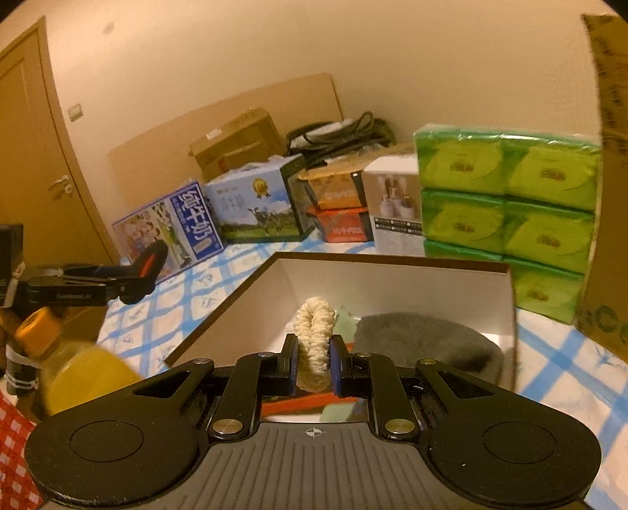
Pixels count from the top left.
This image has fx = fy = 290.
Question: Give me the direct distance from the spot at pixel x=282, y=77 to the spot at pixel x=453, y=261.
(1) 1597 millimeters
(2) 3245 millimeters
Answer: (1) 1597 millimeters

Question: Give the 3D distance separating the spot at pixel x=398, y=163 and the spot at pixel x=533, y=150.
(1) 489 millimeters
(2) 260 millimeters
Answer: (2) 260 millimeters

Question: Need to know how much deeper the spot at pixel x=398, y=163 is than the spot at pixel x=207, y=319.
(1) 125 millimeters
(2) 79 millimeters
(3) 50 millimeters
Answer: (1) 125 millimeters

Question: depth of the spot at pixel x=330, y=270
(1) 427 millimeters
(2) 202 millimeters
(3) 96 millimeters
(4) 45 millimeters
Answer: (1) 427 millimeters

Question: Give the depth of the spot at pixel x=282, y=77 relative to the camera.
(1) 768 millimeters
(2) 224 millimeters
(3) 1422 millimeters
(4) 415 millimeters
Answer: (3) 1422 millimeters

